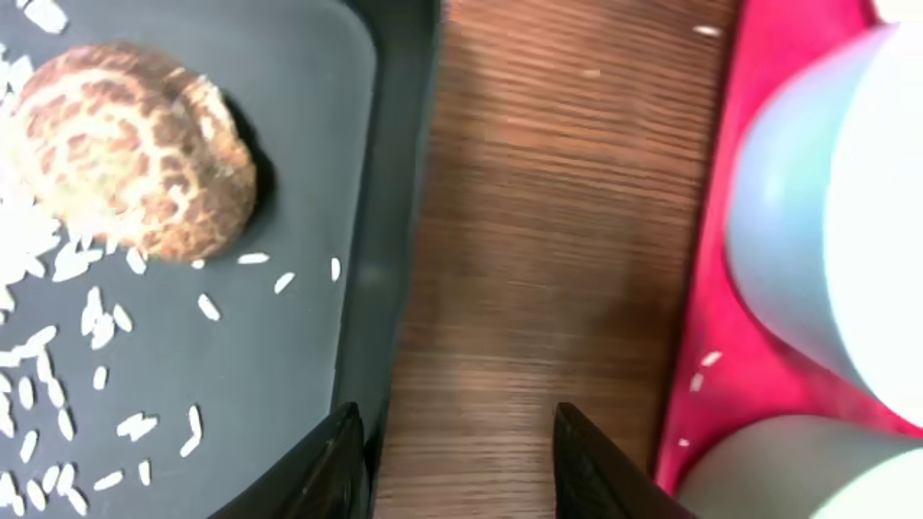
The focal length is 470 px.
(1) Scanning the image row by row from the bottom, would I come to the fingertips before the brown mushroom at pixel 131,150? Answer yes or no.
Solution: yes
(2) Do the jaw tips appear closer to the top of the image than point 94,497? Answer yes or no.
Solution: yes
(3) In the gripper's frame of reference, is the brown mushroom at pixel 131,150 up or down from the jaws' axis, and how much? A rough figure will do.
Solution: up by 0.05 m
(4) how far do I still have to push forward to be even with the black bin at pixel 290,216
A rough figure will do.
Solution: 0.04 m
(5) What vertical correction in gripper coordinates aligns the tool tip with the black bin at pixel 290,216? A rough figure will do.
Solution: up by 0.03 m
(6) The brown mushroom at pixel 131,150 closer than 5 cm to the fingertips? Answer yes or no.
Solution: no
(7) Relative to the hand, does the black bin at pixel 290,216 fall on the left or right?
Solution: left
